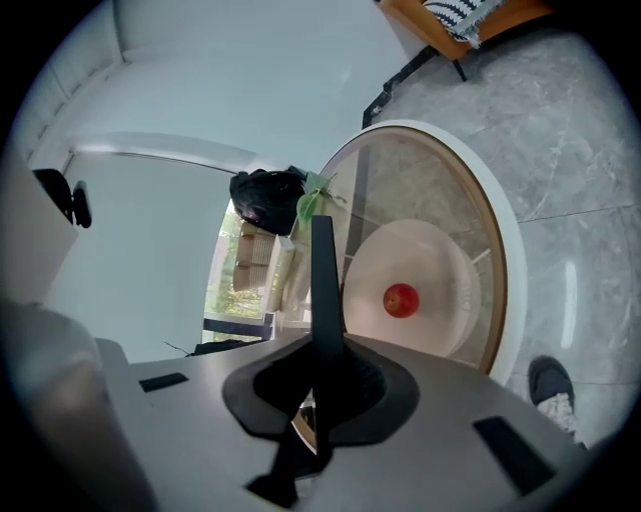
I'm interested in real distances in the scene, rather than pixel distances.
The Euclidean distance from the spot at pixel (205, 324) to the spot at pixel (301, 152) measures 116.3 cm.
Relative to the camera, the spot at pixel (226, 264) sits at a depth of 95.4 cm.
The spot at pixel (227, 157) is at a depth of 70.3 cm.
